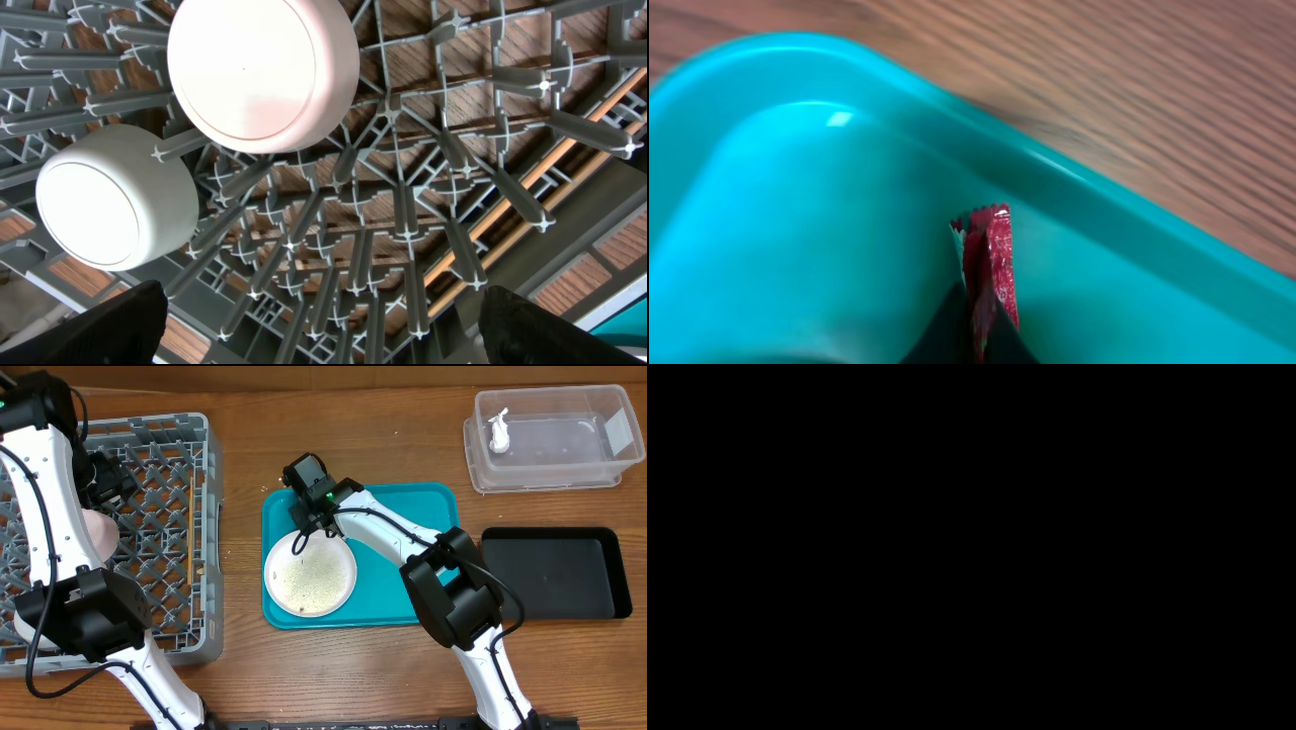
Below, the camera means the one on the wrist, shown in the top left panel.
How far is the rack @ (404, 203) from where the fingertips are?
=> approx 15.9 cm
